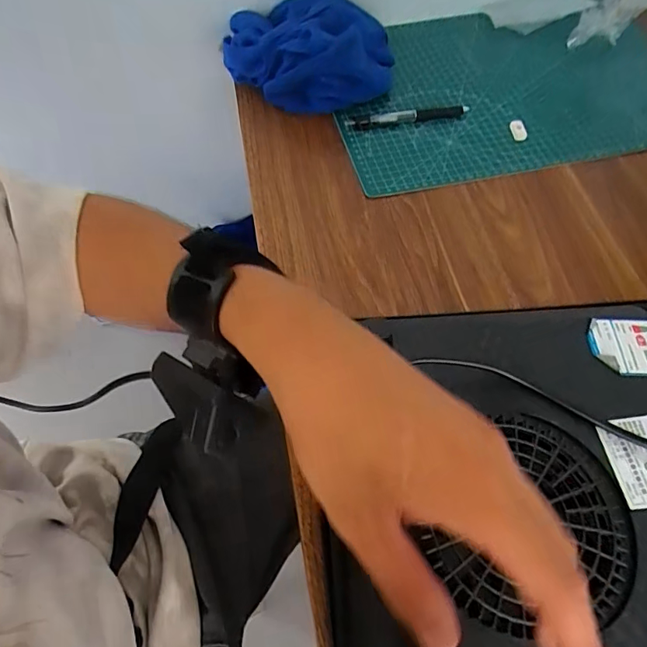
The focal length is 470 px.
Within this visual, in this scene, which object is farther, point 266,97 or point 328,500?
point 266,97

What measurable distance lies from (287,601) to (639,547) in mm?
815

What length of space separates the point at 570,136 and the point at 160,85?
612 mm

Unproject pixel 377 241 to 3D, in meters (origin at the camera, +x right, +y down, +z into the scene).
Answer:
(0.051, -0.080, 0.453)

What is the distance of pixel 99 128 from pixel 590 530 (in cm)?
95.0

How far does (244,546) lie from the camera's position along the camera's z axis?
495 mm

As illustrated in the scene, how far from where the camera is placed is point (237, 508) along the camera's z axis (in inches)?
19.39

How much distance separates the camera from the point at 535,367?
1.119ft

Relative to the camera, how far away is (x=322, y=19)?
0.522 metres

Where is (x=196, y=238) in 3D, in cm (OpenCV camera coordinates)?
(-5.7, -3.8, 20.5)

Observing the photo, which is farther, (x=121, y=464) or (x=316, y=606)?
(x=121, y=464)

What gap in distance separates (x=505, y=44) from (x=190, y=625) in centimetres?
75.2

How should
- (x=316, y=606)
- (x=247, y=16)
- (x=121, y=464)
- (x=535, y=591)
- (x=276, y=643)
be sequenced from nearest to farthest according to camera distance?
(x=535, y=591) → (x=316, y=606) → (x=121, y=464) → (x=247, y=16) → (x=276, y=643)

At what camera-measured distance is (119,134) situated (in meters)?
0.878

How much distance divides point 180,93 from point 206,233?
68.1cm

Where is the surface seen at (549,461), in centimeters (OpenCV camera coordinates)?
(14.4, 8.8, 30.8)

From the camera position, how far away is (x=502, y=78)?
583 mm

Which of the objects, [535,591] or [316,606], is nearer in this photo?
[535,591]

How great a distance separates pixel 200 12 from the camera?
60.2 cm

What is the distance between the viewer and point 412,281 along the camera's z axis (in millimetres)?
435

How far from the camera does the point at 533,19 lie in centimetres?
63.7

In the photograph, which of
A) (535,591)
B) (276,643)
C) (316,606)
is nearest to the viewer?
(535,591)

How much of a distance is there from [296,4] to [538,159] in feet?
1.149
